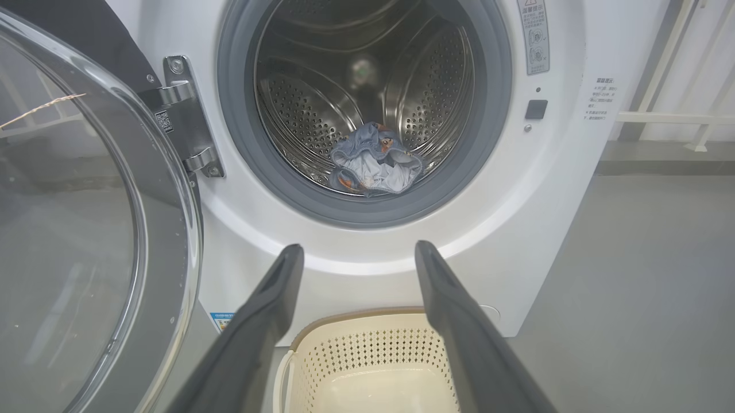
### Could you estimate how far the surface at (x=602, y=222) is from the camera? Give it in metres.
Maybe 0.894 m.

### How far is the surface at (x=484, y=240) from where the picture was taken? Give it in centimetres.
About 39.8 cm from the camera.

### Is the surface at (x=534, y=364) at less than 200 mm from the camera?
no

